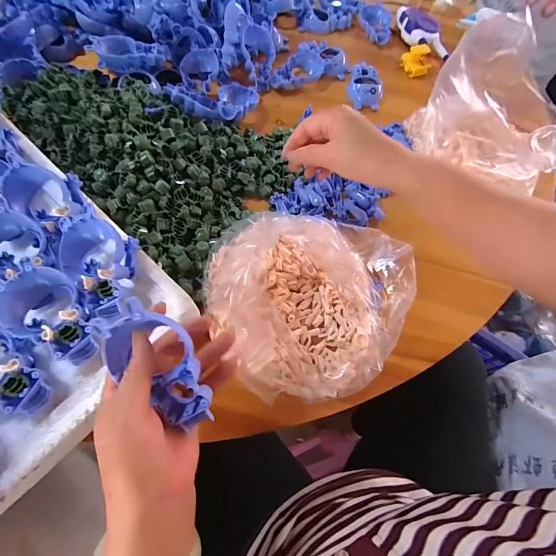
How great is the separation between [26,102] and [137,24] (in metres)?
0.24

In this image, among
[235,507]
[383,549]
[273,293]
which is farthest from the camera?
[235,507]

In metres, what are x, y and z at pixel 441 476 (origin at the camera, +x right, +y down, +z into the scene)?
(0.259, 0.315, 0.512)

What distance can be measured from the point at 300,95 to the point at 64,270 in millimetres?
437

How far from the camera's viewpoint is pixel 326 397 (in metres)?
0.33

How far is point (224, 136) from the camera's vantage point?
446mm

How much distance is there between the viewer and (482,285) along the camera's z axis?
1.291 feet

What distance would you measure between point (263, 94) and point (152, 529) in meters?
0.57

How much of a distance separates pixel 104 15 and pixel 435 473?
0.91 meters

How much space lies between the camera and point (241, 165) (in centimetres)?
43.2

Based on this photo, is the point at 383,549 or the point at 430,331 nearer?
the point at 383,549

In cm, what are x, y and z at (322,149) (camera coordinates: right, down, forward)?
(4.3, -12.3, 31.0)

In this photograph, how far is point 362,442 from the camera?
0.55 m

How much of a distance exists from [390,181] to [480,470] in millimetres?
500

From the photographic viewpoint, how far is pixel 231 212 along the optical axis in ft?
1.33

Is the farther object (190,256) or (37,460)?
(190,256)

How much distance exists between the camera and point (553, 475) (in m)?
0.46

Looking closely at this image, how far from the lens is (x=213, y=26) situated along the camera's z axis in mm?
519

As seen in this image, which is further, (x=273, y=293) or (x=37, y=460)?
(x=273, y=293)

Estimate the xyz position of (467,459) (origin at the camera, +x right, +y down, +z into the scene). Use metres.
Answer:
(0.305, 0.291, 0.519)

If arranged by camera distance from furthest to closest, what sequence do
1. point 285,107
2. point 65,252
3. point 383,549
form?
point 285,107, point 65,252, point 383,549

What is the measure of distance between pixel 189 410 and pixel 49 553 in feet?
0.81

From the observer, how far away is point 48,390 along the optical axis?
260mm
